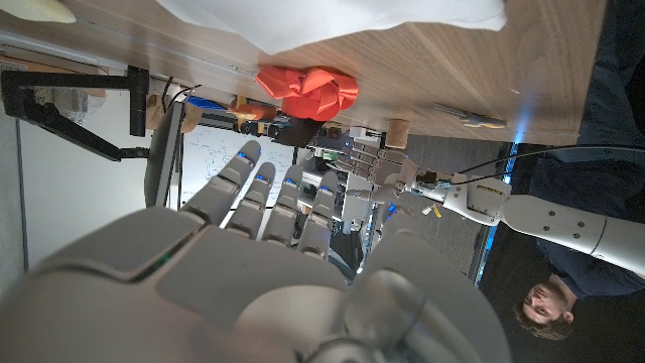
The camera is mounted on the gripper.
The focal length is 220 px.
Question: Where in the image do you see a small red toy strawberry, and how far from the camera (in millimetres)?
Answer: Not in view.

